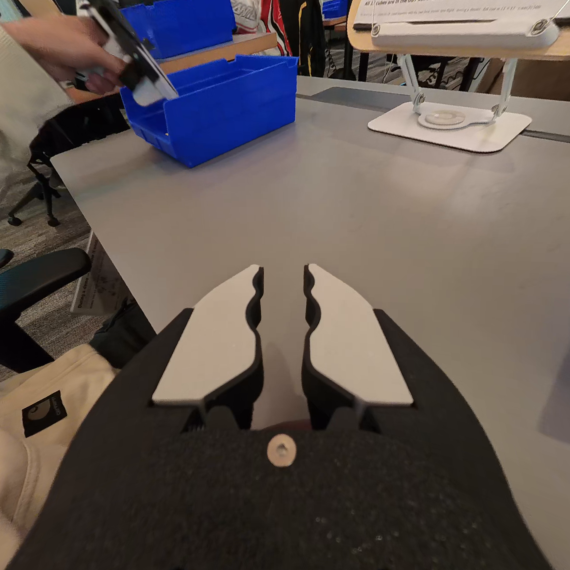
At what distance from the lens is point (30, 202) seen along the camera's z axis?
2.117 metres

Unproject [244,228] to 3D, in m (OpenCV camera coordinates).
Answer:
(-0.051, -0.072, 0.306)

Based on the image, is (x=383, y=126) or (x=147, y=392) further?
(x=383, y=126)

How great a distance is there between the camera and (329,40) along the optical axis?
3.384 m

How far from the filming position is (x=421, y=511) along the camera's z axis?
0.042 metres

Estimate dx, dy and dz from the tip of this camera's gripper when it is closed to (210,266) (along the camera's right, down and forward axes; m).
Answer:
(-0.084, -0.011, 0.126)

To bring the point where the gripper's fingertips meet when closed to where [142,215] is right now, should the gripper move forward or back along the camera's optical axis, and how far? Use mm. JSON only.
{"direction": "forward", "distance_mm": 209}

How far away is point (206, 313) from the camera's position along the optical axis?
0.298 ft

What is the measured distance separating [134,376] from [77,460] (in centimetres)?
2.1

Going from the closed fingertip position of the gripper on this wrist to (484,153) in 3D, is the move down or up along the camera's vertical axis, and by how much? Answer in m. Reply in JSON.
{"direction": "up", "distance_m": 0.186}

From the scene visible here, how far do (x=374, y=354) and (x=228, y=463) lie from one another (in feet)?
0.164

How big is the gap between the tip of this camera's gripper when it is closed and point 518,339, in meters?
0.187

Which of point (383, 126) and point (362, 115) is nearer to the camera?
point (383, 126)

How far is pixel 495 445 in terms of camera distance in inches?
5.61

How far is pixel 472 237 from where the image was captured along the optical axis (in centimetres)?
25.2

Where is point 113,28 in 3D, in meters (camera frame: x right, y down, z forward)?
(-0.237, -0.355, 0.331)

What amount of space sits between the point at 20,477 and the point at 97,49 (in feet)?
1.682

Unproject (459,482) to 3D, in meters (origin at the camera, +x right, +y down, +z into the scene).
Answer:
(0.035, 0.040, 0.048)

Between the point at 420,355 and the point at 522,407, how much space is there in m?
0.145

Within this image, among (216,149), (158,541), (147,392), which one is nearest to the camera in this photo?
(158,541)

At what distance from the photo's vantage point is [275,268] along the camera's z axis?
0.839 feet

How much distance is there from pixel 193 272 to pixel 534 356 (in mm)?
304

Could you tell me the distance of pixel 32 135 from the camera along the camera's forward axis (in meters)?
0.342

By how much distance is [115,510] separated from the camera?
0.041 m

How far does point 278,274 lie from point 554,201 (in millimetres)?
323

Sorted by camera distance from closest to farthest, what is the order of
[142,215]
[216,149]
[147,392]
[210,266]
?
[147,392] < [210,266] < [142,215] < [216,149]

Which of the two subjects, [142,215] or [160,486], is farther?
[142,215]
